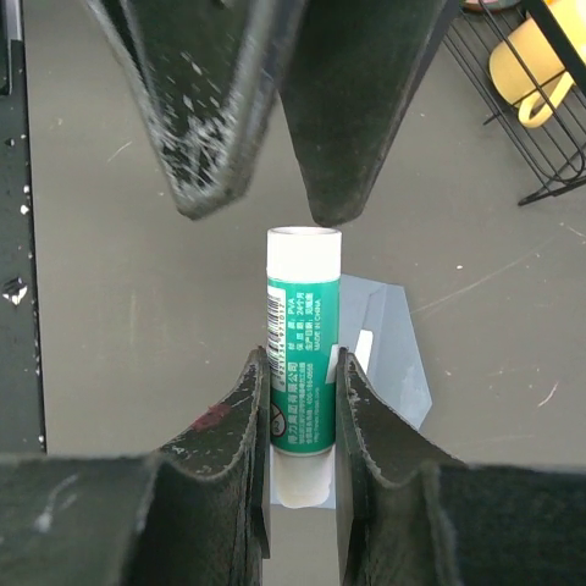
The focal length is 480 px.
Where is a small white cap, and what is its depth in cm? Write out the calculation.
Position in the image: (304, 255)
Edges: (267, 255), (340, 255)
Size in pixels = 340 - 267 = 73 px
Physical size ≈ 1.8 cm
Depth = focal length * physical size / size in pixels = 480 * 1.8 / 73 = 11.8 cm
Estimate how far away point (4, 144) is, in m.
0.385
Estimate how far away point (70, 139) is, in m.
0.402
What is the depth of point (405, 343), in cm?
48.3
